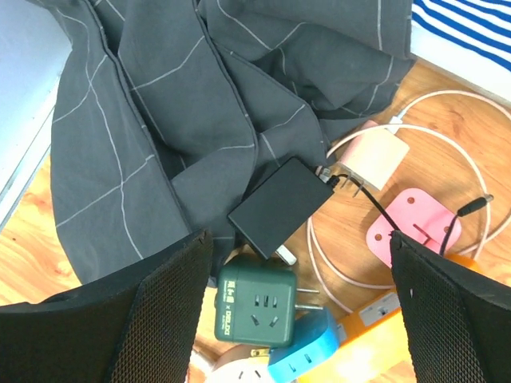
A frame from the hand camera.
A puck slides from the pink charger horizontally toward the left border of the image. Will it go over the image's central vertical line?
Answer: Yes.
A tray lid slides in from the camera's right side. Which is hidden first: the dark green cube socket or the pink charger?
Answer: The pink charger.
